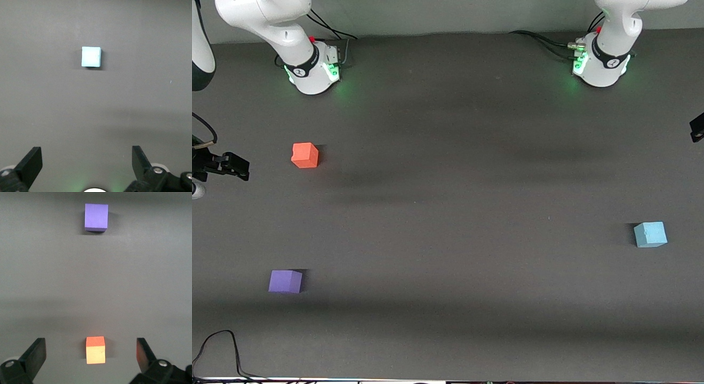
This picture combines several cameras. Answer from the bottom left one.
Input: Depth of the purple block at (96, 216) from the viewer (inches)?
Output: 16.3 inches or so.
Input: the purple block at (96, 216), width
(Unit: inches)
Output: 2.5 inches or so.
Input: Length of the orange block at (96, 349) (inches)?
Output: My estimate is 3.4 inches.
Input: Can I get the width of the orange block at (96, 349) (inches)?
Output: It measures about 2.4 inches.
